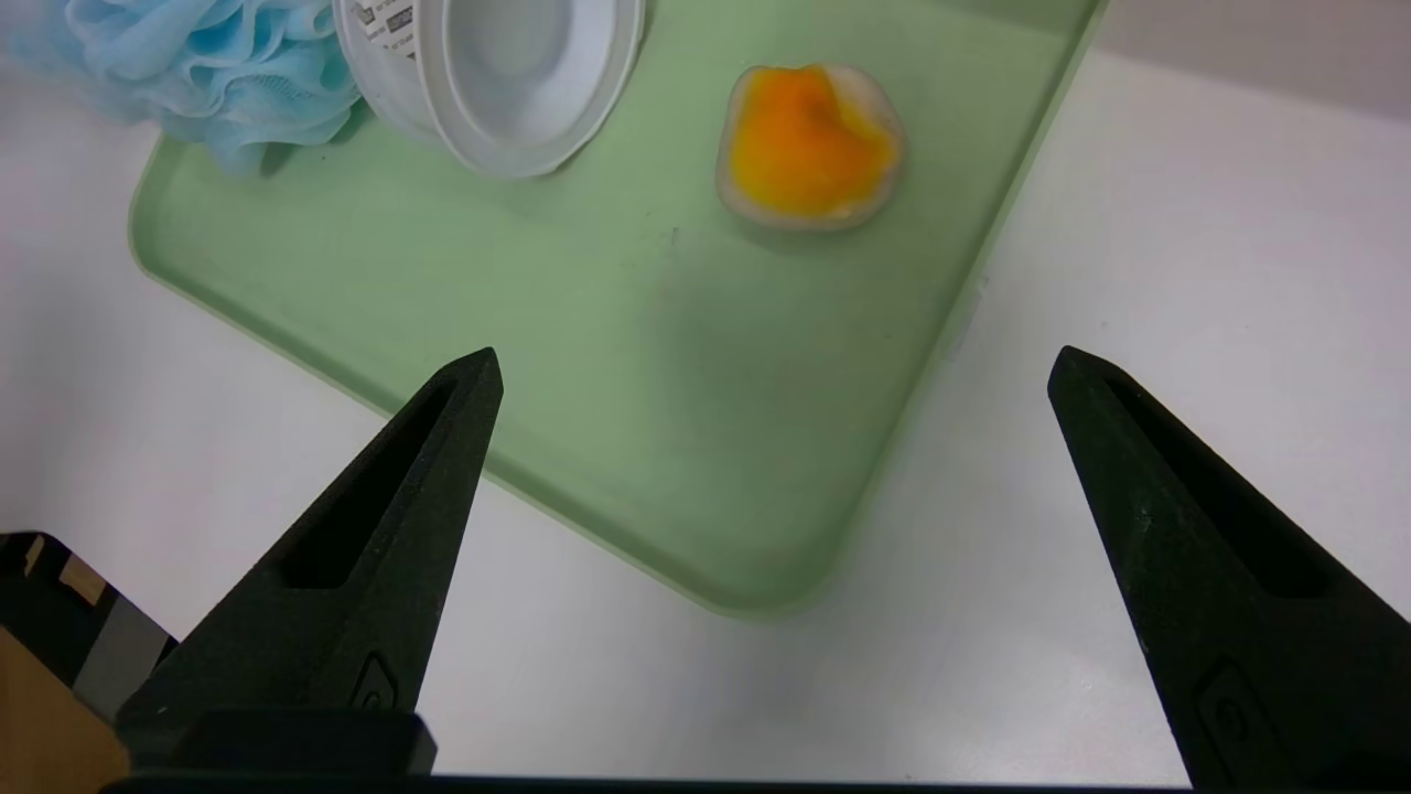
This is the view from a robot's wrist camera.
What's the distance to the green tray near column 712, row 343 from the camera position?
26.3 cm
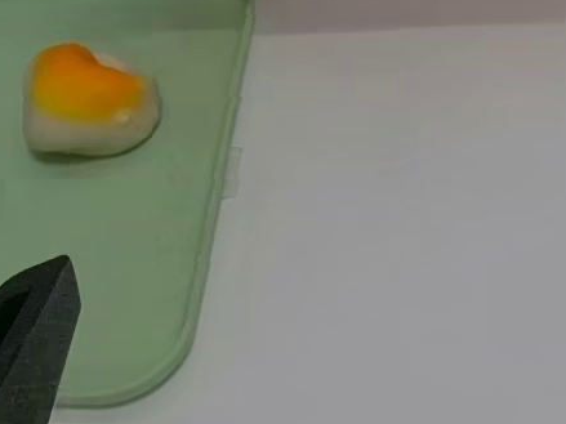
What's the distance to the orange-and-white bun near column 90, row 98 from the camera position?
36.1 cm
